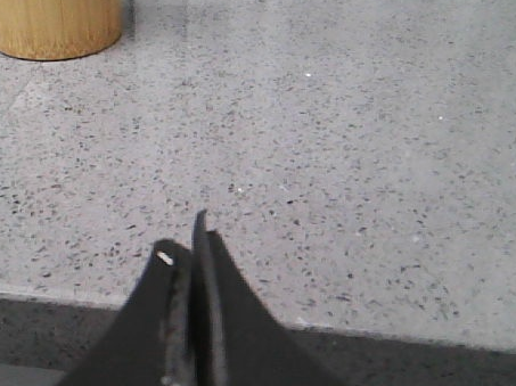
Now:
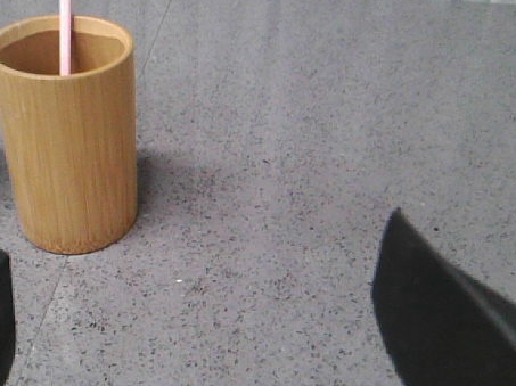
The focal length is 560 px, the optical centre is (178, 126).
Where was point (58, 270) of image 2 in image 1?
[30, 72]
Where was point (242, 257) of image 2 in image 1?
[236, 63]
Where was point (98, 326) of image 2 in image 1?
[74, 109]
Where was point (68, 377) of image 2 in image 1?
[38, 145]
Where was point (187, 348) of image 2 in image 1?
[175, 125]
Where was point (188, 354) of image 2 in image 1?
[176, 129]
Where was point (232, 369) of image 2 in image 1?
[227, 139]
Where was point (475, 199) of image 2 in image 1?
[491, 23]
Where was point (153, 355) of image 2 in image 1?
[136, 129]
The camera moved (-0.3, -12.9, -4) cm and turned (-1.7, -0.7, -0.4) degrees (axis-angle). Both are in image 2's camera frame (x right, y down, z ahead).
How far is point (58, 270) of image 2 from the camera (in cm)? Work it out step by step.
In image 1: (30, 72)
Lens distortion: small
With the camera's turn undone = (30, 72) rotated by (1.7, 0.7, 0.4) degrees = (37, 54)
Disparity in y = 54 - 270 = -216 px
Pixels from centre = 54 - 126 = -72 px
Depth = (focal length * move down - pixels from centre * move ahead) / disparity = (560 * (-12.9) - (-72) * (-4)) / (-216) = (-7224 - 288) / (-216) = -7512 / (-216) = 34.8 cm
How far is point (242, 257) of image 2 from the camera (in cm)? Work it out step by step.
In image 1: (236, 63)
Lens distortion: small
With the camera's turn undone = (236, 63) rotated by (1.7, 0.7, 0.4) degrees = (244, 46)
Disparity in y = 46 - 257 = -211 px
Pixels from centre = 46 - 126 = -80 px
Depth = (focal length * move down - pixels from centre * move ahead) / disparity = (560 * (-12.9) - (-80) * (-4)) / (-211) = (-7224 - 320) / (-211) = -7544 / (-211) = 35.8 cm
